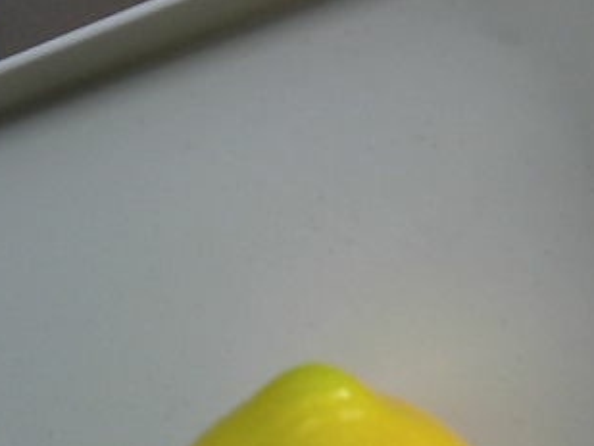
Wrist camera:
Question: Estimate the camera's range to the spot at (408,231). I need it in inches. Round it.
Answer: 7

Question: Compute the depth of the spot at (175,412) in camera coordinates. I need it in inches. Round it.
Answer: 7

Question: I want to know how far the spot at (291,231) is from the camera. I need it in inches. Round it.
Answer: 7

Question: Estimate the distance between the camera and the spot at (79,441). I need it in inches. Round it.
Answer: 8

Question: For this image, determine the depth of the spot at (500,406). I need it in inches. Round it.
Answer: 7

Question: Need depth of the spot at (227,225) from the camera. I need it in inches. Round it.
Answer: 7

